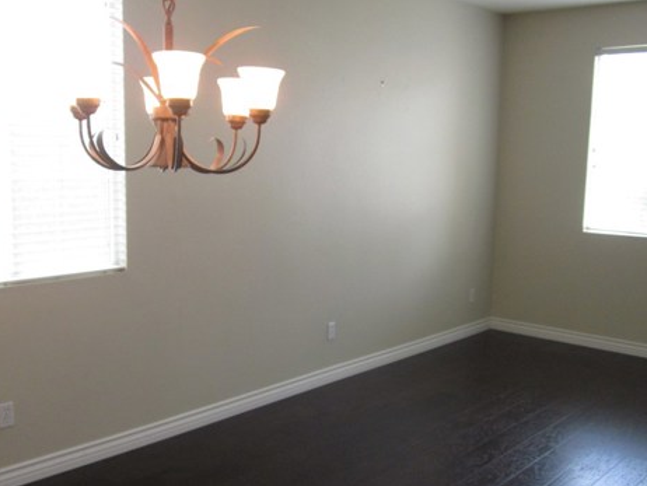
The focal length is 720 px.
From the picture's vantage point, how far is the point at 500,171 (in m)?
5.96

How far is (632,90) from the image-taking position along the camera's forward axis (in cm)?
528

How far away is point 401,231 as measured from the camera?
5026mm

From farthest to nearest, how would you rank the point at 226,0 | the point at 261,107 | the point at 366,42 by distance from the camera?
the point at 366,42, the point at 226,0, the point at 261,107

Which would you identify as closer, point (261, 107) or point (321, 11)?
point (261, 107)

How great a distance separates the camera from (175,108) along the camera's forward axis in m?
1.91

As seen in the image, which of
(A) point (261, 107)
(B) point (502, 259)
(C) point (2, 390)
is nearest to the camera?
(A) point (261, 107)

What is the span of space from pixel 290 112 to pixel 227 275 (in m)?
0.99

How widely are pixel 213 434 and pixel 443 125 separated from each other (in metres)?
2.87

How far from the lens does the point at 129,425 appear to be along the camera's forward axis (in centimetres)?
343

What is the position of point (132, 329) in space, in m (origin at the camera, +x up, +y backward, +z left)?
(-0.42, -3.40, 0.92)

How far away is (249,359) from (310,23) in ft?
6.34

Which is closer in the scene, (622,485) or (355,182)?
(622,485)

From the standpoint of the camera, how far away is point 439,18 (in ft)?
16.8

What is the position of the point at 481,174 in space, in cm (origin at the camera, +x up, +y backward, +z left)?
(54, -580, -125)

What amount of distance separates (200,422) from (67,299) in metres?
1.04

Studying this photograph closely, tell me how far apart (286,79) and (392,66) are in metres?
1.02

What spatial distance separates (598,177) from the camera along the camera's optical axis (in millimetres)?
5489

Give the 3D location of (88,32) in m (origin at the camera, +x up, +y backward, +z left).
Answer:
(0.91, -3.11, 1.02)

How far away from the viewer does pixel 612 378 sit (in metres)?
4.83

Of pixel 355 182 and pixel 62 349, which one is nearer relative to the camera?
pixel 62 349

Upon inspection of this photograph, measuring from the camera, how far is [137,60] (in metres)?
3.26

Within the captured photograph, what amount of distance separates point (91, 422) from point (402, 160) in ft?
8.91
